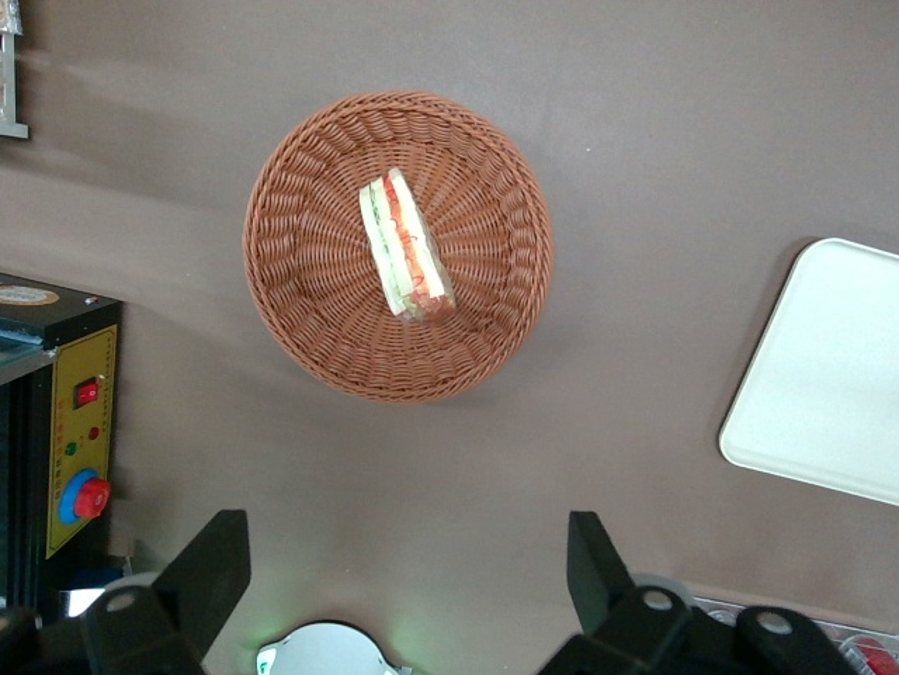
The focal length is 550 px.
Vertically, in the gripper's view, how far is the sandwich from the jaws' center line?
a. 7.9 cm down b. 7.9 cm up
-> b
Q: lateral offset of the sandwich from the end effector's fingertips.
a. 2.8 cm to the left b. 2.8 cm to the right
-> a
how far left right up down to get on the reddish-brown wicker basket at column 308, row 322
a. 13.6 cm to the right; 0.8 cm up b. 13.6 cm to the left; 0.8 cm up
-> b
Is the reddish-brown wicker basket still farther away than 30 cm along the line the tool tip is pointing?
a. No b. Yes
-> b
